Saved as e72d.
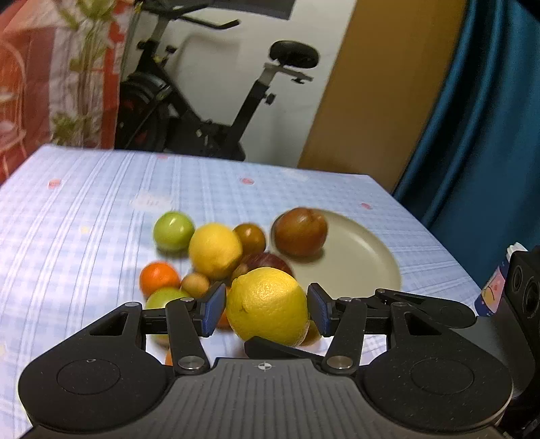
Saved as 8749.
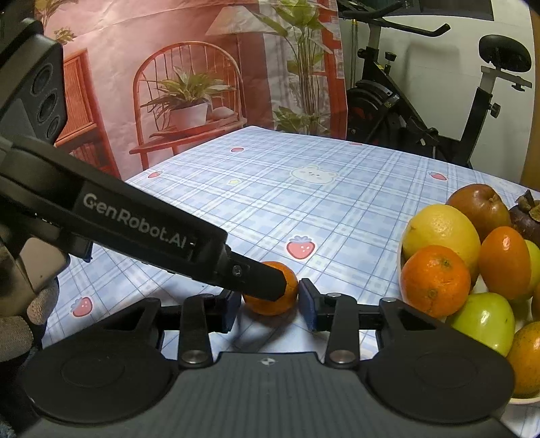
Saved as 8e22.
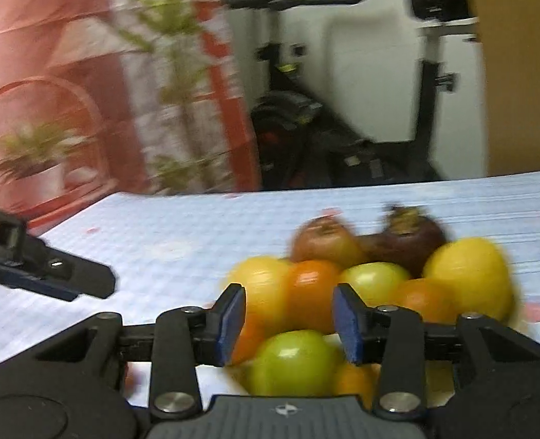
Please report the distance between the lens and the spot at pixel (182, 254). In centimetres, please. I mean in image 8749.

7

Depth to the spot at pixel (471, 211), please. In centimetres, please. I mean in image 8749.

14

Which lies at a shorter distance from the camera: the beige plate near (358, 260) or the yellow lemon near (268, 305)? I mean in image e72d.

yellow lemon

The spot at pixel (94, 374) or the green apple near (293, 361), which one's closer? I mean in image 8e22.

spot at pixel (94, 374)

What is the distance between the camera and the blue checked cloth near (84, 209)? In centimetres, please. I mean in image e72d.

28

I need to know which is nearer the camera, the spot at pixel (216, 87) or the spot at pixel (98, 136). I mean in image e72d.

spot at pixel (98, 136)

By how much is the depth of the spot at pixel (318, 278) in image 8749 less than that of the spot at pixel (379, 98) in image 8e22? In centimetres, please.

113

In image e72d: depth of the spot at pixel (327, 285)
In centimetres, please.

30

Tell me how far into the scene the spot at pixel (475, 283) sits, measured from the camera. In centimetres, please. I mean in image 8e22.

19

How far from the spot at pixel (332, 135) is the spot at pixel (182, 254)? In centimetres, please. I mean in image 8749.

116

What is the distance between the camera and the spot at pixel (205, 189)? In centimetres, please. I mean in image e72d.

40

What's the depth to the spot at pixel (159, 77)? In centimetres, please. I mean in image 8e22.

105

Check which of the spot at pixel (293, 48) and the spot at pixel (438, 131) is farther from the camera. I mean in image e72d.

spot at pixel (293, 48)

